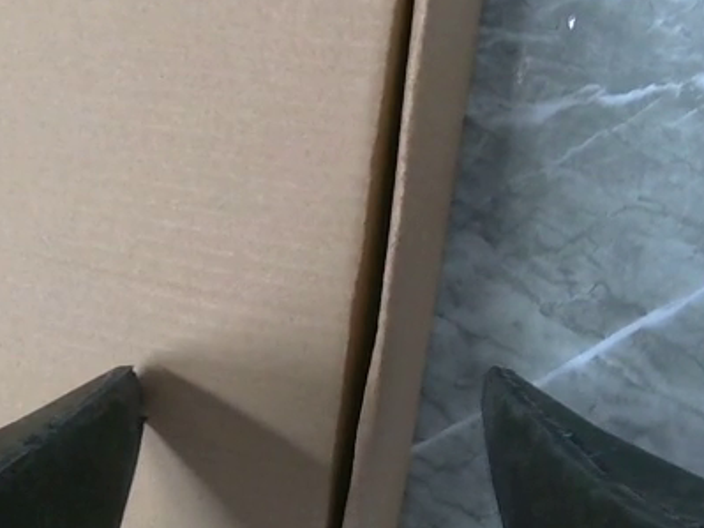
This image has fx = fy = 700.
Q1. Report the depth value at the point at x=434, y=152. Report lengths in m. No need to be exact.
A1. Approximately 0.16 metres.

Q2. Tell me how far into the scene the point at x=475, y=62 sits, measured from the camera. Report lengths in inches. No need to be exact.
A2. Approximately 7 inches.

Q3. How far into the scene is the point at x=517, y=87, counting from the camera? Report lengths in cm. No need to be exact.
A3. Approximately 18 centimetres.

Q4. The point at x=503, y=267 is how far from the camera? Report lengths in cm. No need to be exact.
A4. Approximately 19 centimetres.

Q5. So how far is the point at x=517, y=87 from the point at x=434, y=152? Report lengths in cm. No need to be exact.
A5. Approximately 4 centimetres.

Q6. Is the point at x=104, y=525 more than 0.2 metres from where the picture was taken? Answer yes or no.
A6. No.

